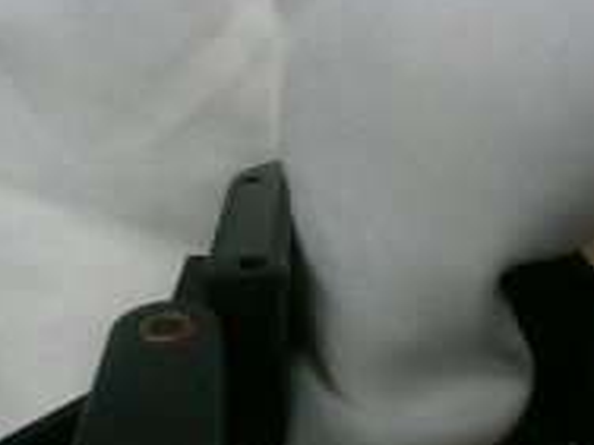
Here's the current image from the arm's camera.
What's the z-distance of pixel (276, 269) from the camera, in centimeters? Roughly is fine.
Estimated at 8 centimeters.
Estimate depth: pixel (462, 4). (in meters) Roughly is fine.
0.07 meters, roughly.
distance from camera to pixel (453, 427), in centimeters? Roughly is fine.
Its depth is about 8 centimeters.
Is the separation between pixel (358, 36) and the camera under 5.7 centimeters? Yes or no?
No.
